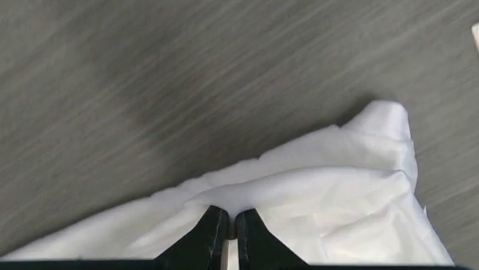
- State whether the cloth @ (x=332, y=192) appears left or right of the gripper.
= right
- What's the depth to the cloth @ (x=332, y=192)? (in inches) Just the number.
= 6.4
